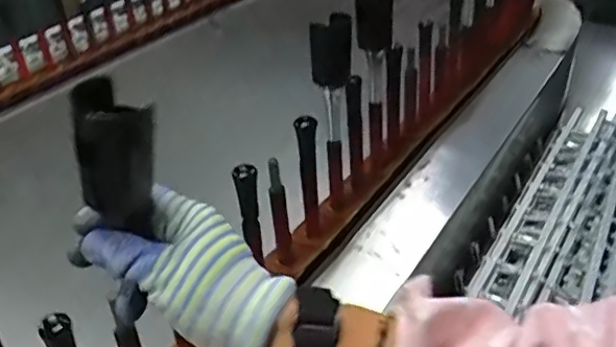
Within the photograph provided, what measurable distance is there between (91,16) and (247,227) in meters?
0.747

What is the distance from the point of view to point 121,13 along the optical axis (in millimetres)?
1189

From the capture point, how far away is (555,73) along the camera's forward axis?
1064 millimetres

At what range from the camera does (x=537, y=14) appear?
110.6 centimetres

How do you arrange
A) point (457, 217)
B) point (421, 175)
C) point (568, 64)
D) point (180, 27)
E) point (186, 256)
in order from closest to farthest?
point (186, 256)
point (421, 175)
point (457, 217)
point (568, 64)
point (180, 27)

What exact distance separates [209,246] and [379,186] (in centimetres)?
44.3

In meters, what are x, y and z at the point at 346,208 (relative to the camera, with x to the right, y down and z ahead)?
(0.045, 0.041, 0.723)

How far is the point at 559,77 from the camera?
106.3 cm

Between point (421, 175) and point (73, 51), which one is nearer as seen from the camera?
point (421, 175)

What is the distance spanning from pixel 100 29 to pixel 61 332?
880mm

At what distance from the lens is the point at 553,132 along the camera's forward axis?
1.080 m

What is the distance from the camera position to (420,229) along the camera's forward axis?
72.6 cm

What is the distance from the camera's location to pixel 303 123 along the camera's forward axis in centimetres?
61.6

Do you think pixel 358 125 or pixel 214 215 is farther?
pixel 358 125

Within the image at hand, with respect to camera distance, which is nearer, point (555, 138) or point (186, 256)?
point (186, 256)

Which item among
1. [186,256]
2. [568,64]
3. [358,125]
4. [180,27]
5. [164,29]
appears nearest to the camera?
[186,256]

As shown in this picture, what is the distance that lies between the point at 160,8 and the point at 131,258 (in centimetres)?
102.0

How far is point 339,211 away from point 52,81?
0.631 meters

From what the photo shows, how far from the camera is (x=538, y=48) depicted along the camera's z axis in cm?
109.3

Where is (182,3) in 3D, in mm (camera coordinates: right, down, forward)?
(-270, -364, 1329)

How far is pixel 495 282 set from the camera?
0.823m

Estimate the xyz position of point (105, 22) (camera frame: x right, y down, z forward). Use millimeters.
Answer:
(-379, -283, 1161)

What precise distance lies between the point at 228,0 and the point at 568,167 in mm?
911
